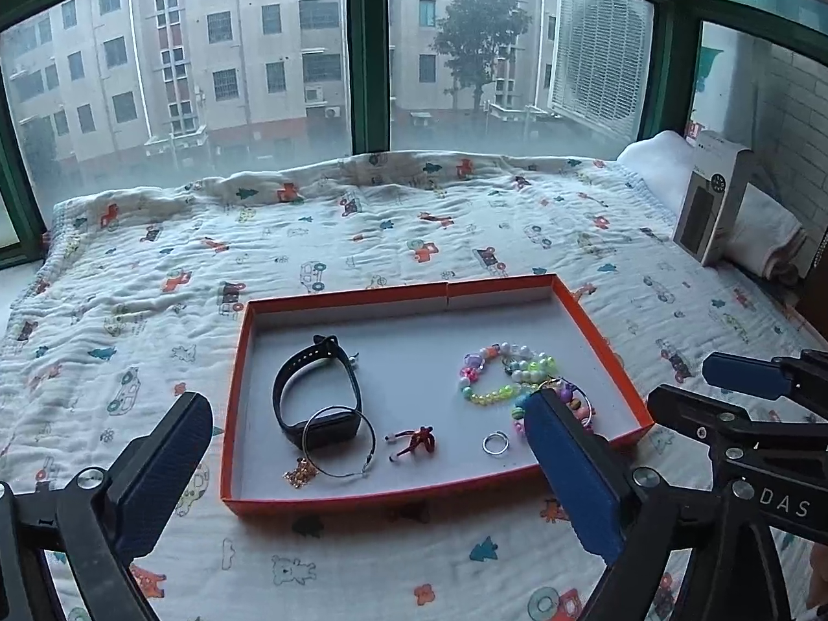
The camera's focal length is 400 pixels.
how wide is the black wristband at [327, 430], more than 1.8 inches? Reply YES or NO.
YES.
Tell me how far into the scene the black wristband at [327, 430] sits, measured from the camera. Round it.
26 centimetres.
